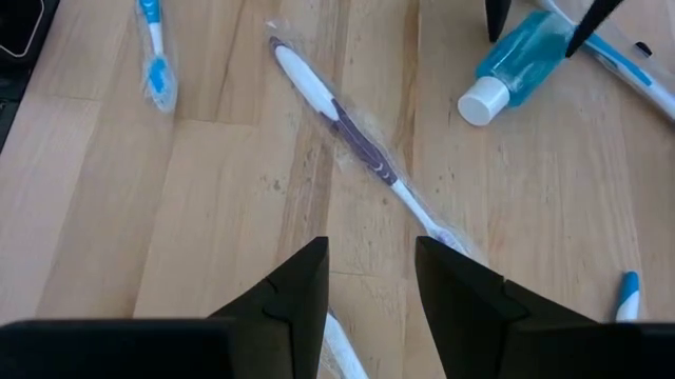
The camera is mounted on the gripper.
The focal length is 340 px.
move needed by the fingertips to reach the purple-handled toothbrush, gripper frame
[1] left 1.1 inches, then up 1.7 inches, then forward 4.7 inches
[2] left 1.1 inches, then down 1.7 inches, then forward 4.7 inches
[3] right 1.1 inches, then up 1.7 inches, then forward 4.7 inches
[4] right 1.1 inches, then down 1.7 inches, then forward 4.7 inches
1

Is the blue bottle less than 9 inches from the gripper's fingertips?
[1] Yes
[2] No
1

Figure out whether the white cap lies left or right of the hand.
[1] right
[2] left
1

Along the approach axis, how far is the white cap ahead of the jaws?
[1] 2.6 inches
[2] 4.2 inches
2

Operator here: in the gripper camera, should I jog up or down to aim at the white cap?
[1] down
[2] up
2

